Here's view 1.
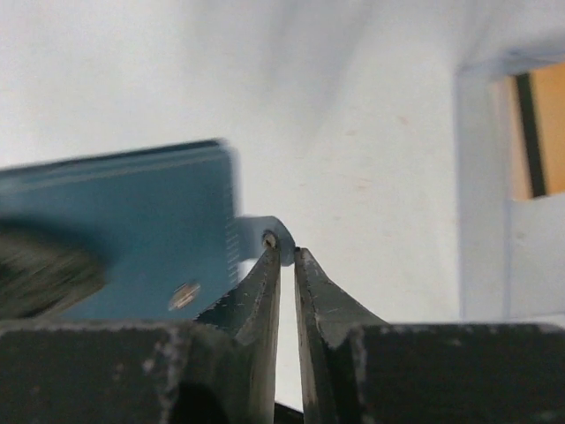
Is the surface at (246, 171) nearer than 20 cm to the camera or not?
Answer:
No
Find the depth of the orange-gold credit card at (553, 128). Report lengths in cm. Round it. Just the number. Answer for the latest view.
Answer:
25
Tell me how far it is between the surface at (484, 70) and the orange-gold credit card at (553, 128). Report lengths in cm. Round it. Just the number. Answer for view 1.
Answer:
6
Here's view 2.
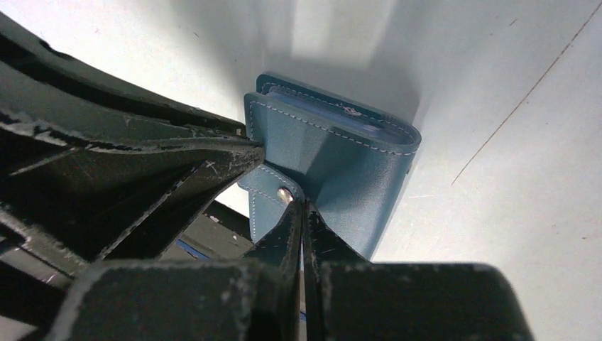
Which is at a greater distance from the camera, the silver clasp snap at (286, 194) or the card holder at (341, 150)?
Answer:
silver clasp snap
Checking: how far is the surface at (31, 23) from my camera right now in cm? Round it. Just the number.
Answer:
19
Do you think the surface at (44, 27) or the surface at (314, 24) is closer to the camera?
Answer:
surface at (314, 24)
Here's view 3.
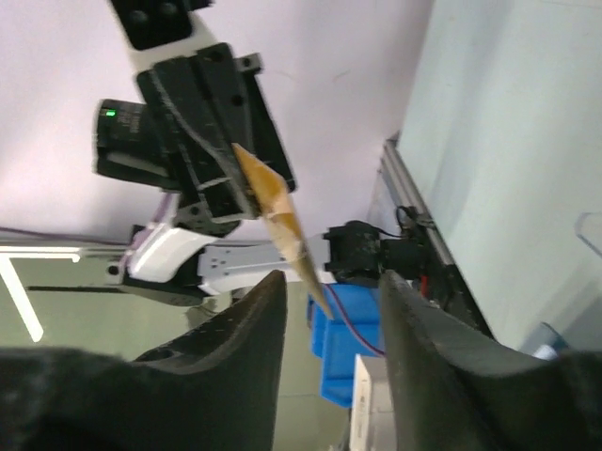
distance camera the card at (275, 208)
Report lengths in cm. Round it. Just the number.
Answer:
19
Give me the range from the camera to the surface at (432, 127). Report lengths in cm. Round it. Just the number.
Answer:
60
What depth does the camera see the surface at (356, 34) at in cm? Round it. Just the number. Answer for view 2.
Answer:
11
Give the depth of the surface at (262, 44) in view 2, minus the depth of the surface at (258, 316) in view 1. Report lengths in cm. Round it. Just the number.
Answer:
5
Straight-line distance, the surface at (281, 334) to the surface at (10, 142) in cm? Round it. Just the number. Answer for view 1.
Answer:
25
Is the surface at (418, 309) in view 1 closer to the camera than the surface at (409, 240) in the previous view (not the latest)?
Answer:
No
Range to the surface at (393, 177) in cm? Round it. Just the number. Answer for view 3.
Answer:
77
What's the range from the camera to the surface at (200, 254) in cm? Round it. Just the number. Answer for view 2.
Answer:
27
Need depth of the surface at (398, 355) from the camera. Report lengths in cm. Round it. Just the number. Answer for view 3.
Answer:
9
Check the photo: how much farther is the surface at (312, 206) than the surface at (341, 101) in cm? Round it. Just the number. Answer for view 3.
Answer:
16
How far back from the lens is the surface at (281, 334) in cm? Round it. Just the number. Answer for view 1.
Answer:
30
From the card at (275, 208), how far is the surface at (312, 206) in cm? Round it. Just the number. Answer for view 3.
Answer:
75
